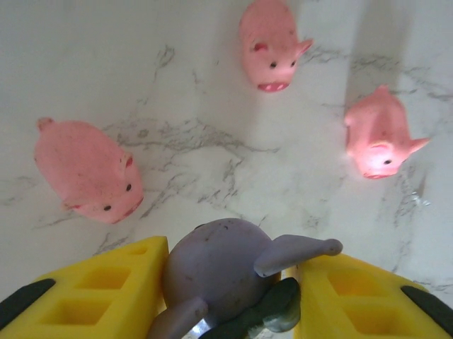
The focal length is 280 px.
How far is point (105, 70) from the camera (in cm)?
13.9
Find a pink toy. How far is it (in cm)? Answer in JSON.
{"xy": [93, 176], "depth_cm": 10.6}
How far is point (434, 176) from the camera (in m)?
0.177
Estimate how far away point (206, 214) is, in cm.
13.9
